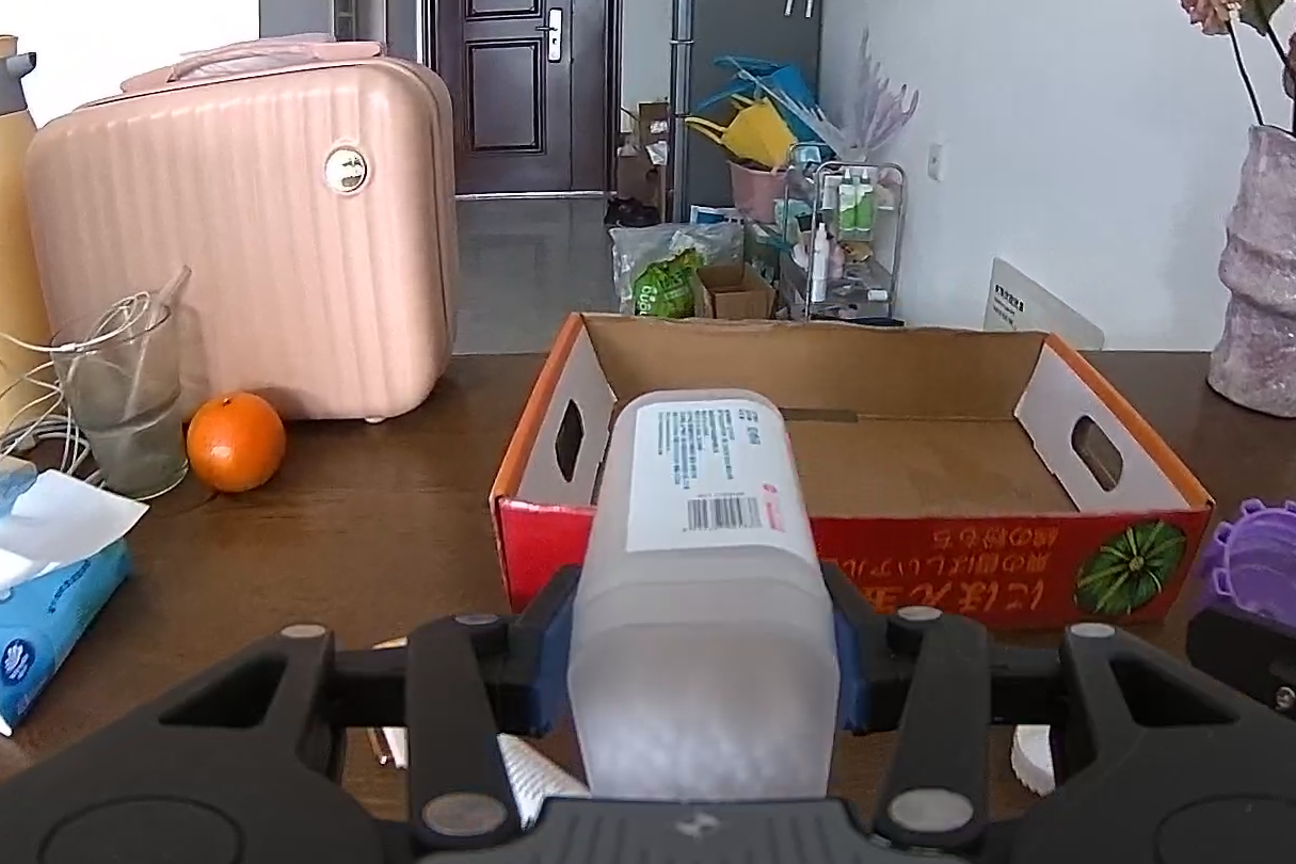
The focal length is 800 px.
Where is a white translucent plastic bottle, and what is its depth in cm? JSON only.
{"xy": [702, 650], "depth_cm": 10.1}
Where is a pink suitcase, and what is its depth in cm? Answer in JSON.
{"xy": [292, 168], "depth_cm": 41.5}
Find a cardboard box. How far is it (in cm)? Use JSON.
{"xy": [980, 476], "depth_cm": 47.8}
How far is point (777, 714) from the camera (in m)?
0.101
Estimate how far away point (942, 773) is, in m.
0.065
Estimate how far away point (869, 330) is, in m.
0.518
